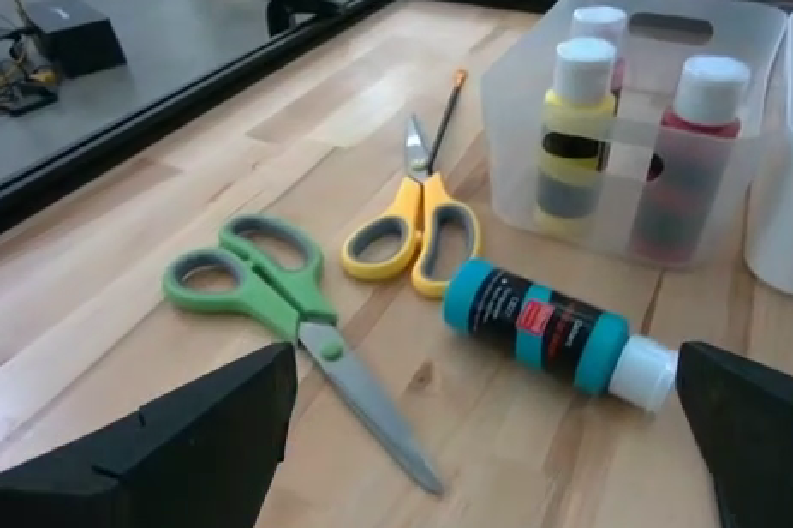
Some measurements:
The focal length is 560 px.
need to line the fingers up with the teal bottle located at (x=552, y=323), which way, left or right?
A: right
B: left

A

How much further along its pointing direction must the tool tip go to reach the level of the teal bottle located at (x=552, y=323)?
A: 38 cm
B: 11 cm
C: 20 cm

B

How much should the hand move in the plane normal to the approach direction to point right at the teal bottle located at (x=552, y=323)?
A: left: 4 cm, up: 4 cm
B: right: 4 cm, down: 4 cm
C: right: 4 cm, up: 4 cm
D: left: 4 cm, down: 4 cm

B

